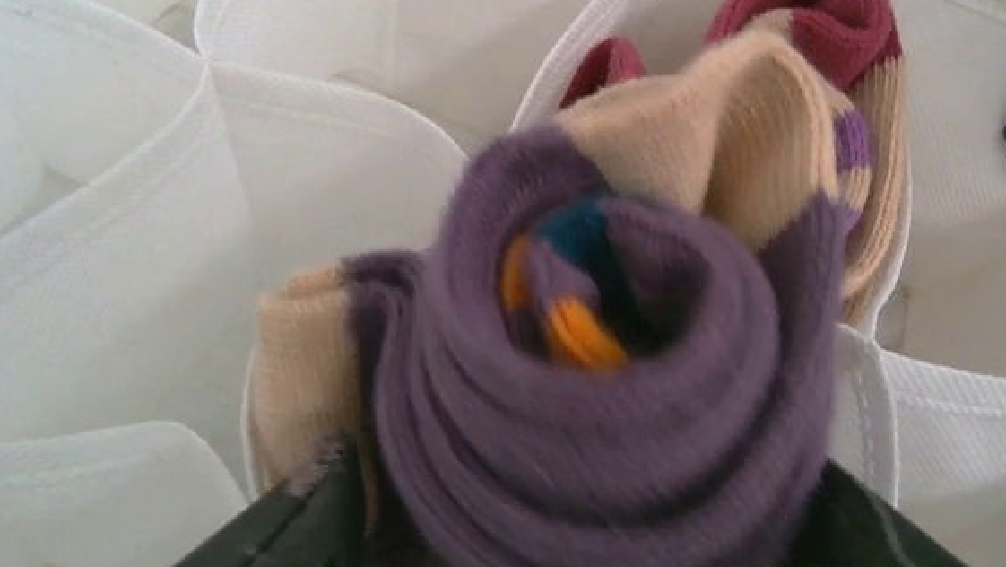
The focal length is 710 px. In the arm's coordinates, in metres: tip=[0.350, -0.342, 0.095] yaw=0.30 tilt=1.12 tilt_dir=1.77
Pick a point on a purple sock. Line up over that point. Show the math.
Purple sock: pixel (594, 413)
Spot straight below the gripper: (565, 476)
Gap right in the image ≈ -0.005 m (as if seen from straight overhead; perspective puts the point's pixel right of the landing spot)
Gap up in the image ≈ -0.006 m (as if seen from straight overhead; perspective puts the point's pixel above the landing spot)
Image right, in the arm's axes = (cos(yaw), sin(yaw)) = (cos(0.30), sin(0.30)) = (0.955, 0.296)
Image up, in the arm's axes = (-sin(yaw), cos(yaw)) = (-0.296, 0.955)
Move = gap right × image right + gap up × image up = -0.005 × (0.955, 0.296) + (-0.006) × (-0.296, 0.955) = (-0.003, -0.007) m
Target = tip + move = (0.350, -0.342) + (-0.003, -0.007) = (0.347, -0.349) m
Distance to move = √((-0.003)² + (-0.007)²) = 0.008 m
Lined up before moving (within 0.02 m)? 0.008 < 0.02, so yes
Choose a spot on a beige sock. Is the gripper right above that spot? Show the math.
Beige sock: pixel (755, 124)
Spot straight below the gripper: (565, 476)
Gap right in the image ≈ 0.016 m
Gap up in the image ≈ 0.032 m
Image right, in the arm's axes = (cos(yaw), sin(yaw)) = (cos(0.30), sin(0.30)) = (0.955, 0.296)
Image up, in the arm's axes = (-sin(yaw), cos(yaw)) = (-0.296, 0.955)
Move = gap right × image right + gap up × image up = 0.016 × (0.955, 0.296) + 0.032 × (-0.296, 0.955) = (0.006, 0.035) m
Target = tip + move = (0.350, -0.342) + (0.006, 0.035) = (0.356, -0.307) m
Distance to move = √(0.006² + 0.035²) = 0.036 m
Lined up (within 0.02 m)? 0.036 ≥ 0.02, so no
